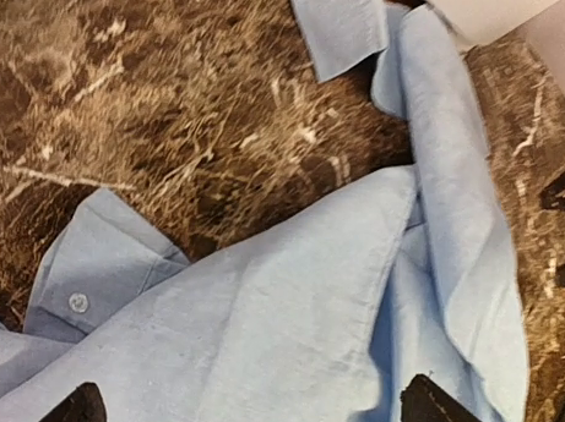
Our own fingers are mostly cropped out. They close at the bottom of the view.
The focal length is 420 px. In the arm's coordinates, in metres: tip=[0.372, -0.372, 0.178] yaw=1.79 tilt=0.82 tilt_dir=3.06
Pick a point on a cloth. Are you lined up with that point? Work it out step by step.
Cloth: pixel (262, 357)
Where the gripper would land if lowered straight down: (188, 370)
Gap right in the picture ≈ 0.036 m
Gap up in the picture ≈ 0.005 m
Picture right, in the arm's axes = (cos(yaw), sin(yaw)) = (cos(1.79), sin(1.79)) = (-0.217, 0.976)
Picture up, in the arm's axes = (-sin(yaw), cos(yaw)) = (-0.976, -0.217)
Move = gap right × picture right + gap up × picture up = 0.036 × (-0.217, 0.976) + 0.005 × (-0.976, -0.217) = (-0.013, 0.034) m
Target = tip + move = (0.372, -0.372) + (-0.013, 0.034) = (0.359, -0.338) m
Length of the move = √((-0.013)² + 0.034²) = 0.036 m
Lined up (within 0.02 m)? 0.036 ≥ 0.02, so no
